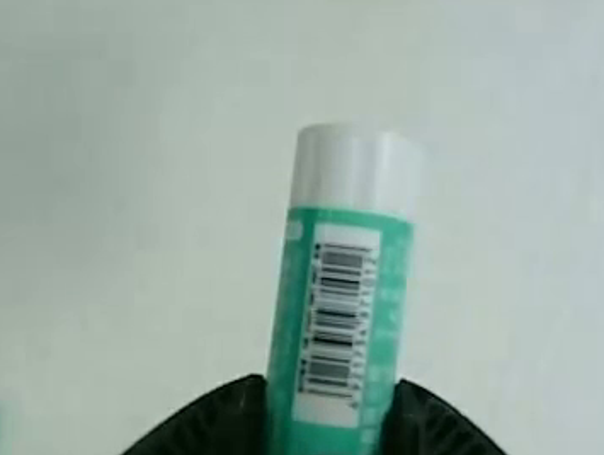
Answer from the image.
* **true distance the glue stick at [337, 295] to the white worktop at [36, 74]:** 183 mm
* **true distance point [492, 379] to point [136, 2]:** 183 mm
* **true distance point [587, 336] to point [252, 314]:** 125 mm
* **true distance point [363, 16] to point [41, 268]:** 144 mm
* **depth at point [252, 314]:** 267 mm
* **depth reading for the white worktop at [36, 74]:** 267 mm
